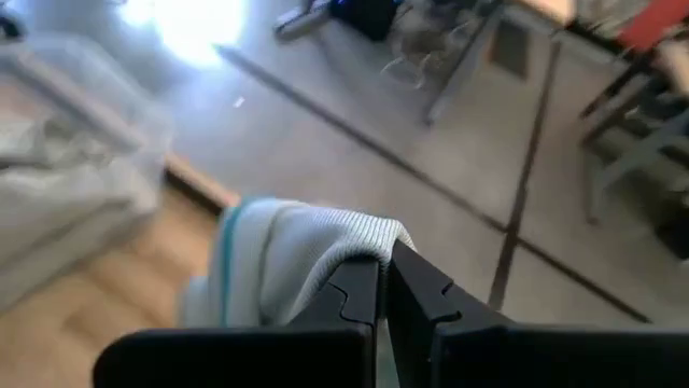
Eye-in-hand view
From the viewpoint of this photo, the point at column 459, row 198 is 6.5 feet away.
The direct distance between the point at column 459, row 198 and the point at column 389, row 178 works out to 1.4 feet.
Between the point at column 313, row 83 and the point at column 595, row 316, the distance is 6.7 feet.
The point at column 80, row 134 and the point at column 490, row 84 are 10.3 feet apart.
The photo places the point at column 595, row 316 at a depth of 5.9 feet.
